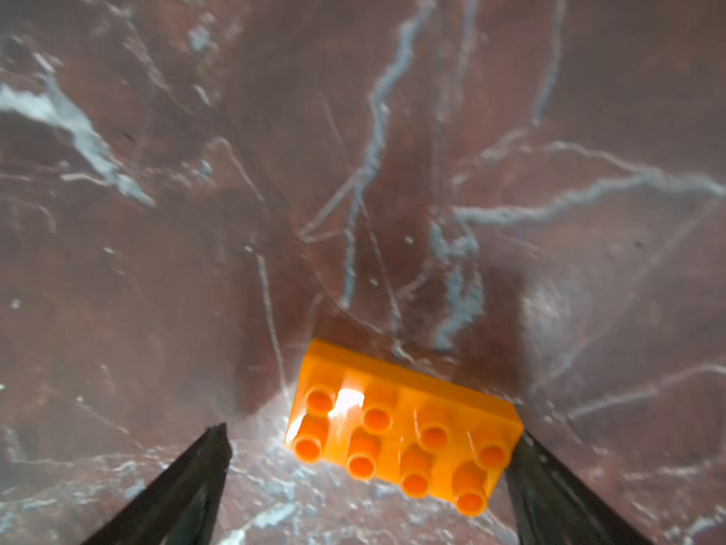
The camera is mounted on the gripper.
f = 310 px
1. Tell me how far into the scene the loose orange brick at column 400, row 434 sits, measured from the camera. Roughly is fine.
9 centimeters
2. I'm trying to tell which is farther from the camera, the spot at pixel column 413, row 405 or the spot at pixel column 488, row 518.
the spot at pixel column 488, row 518
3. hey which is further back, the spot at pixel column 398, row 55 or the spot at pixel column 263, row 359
the spot at pixel column 263, row 359
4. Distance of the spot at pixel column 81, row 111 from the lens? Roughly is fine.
8 centimeters
